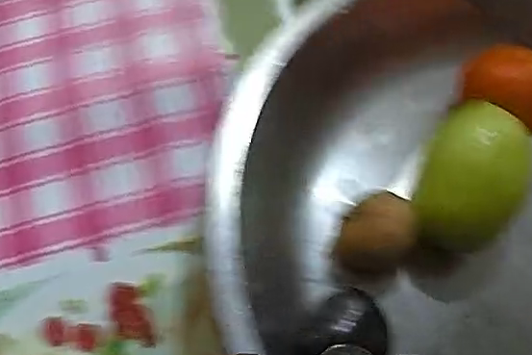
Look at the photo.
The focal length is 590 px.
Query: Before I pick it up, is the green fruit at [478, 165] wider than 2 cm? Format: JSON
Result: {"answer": true}
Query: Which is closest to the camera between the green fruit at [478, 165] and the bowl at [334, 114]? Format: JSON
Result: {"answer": "green fruit"}
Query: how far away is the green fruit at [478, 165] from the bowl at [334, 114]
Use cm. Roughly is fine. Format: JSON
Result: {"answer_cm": 6}
